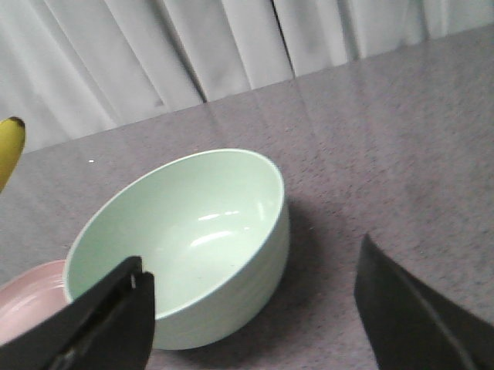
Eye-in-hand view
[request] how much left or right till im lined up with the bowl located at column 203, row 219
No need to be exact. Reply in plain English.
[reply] To be in line with the bowl located at column 203, row 219, the fingertips should slide 5 cm to the left.
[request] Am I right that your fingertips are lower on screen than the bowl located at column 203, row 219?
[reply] Yes.
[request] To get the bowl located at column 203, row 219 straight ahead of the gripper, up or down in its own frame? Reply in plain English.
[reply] In the gripper's own frame, the vertical direction toward the bowl located at column 203, row 219 is down.
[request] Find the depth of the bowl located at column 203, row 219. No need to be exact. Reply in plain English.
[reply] The camera is separated from the bowl located at column 203, row 219 by 41 cm.
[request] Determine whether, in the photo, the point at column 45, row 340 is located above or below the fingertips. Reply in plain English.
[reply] The point at column 45, row 340 appears below the fingertips in the photo.
